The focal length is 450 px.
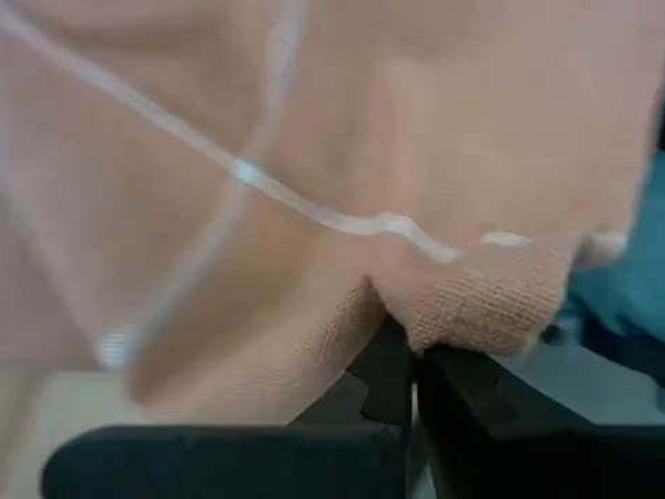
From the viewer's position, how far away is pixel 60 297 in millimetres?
180

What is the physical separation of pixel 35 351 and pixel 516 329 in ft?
0.60

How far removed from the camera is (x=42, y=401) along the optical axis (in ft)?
0.62

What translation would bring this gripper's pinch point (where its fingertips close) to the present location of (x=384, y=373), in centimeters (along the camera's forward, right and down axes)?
(-3.6, -1.1, 0.0)

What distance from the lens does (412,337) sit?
0.09 meters

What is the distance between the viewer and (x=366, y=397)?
0.06 m

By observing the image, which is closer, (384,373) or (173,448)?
(173,448)

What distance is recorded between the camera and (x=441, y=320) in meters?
0.09

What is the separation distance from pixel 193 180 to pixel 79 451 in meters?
0.15

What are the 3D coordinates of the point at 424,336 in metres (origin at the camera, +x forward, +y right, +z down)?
(0.086, 0.018, 0.017)

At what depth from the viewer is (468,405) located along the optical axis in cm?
6.2

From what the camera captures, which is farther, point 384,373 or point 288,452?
point 384,373

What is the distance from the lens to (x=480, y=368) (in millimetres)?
73

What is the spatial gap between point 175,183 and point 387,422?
0.15 metres

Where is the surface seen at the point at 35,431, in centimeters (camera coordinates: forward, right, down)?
(19.0, -11.9, 7.4)

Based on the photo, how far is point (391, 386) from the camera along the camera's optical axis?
0.222 ft

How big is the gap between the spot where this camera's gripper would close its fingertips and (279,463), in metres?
0.08

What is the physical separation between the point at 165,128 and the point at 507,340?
0.15 m

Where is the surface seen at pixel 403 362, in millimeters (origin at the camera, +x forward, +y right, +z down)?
(77, 12, 20)

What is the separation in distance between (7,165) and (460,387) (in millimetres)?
176

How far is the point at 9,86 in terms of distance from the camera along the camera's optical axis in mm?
167
